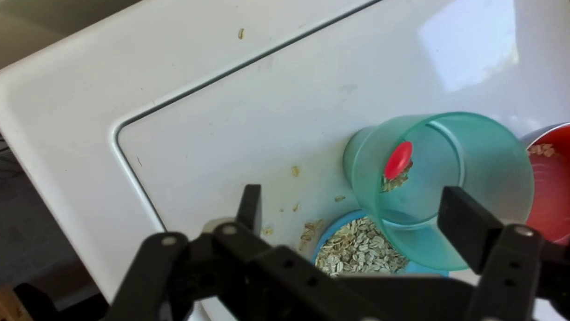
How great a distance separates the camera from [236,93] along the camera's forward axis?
312 mm

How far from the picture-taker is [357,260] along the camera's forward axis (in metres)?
0.32

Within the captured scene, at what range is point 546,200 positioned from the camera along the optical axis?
0.32 meters

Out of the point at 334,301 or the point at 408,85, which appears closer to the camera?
the point at 334,301

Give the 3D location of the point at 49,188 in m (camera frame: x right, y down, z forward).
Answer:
(-0.216, 0.026, 0.315)

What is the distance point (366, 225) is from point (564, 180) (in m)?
0.19

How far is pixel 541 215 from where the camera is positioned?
316 mm

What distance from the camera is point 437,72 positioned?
32.0 centimetres

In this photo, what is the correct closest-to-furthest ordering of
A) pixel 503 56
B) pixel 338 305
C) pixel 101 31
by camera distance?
pixel 338 305, pixel 101 31, pixel 503 56

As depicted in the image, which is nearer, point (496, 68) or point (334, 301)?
point (334, 301)

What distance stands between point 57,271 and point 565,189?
150.8cm

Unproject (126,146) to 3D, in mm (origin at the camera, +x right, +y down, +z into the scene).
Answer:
(-145, -13, 313)

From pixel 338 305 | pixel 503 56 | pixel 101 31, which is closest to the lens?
pixel 338 305

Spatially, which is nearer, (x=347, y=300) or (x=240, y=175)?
(x=347, y=300)

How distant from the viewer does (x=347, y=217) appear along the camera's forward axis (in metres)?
0.30

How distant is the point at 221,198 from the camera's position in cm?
32.4

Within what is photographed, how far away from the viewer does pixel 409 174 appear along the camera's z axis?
321 millimetres

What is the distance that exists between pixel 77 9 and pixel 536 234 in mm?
453

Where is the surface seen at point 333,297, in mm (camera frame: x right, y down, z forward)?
(11, 31, 77)

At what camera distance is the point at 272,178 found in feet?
1.06

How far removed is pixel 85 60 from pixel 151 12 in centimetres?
7.2

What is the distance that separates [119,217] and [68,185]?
0.175 feet

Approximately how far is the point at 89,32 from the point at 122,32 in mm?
28
